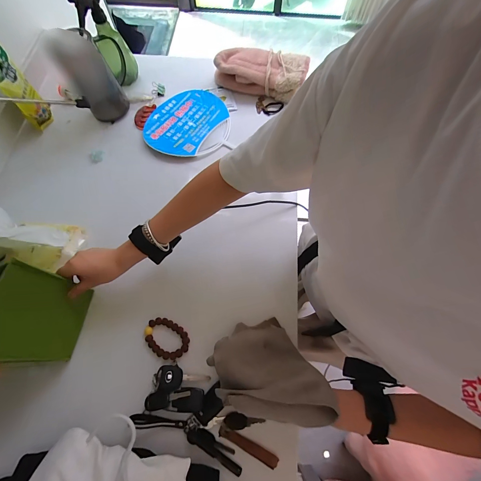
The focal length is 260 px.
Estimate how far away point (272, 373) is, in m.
0.390
